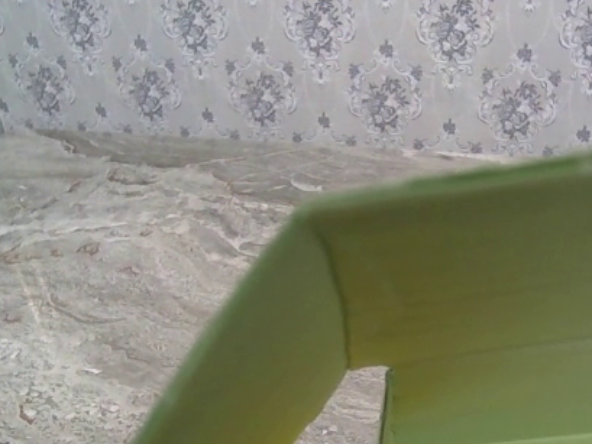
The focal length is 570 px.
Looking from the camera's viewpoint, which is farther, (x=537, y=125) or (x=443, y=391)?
(x=537, y=125)

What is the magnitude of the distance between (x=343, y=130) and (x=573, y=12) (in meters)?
0.217

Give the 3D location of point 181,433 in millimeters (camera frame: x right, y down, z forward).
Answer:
(-11, 20, 55)

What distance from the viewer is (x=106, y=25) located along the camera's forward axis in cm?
57.1

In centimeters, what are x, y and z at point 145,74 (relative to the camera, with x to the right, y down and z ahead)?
(-14.2, -14.0, 57.9)

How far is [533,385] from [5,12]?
636 millimetres

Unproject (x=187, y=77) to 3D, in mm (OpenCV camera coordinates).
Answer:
(-100, -135, 567)

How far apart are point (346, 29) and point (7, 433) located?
40.2cm

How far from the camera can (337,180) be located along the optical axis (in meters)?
0.442

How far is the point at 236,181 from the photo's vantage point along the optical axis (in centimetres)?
45.0

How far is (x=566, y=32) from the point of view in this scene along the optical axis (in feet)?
1.464

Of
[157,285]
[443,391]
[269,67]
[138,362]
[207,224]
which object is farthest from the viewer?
[269,67]

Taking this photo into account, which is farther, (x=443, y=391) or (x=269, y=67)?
(x=269, y=67)

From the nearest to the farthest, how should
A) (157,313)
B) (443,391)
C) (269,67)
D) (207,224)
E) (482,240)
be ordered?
(482,240) → (443,391) → (157,313) → (207,224) → (269,67)

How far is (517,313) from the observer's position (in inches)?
3.08

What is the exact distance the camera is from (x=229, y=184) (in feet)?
1.468

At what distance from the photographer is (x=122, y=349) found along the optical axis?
0.869 ft

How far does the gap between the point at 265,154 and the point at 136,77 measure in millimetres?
168

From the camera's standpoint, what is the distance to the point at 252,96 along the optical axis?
0.553m

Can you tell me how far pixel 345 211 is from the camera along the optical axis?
0.205ft

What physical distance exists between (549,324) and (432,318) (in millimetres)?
19

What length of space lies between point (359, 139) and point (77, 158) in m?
0.248

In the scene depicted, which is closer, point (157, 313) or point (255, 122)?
point (157, 313)
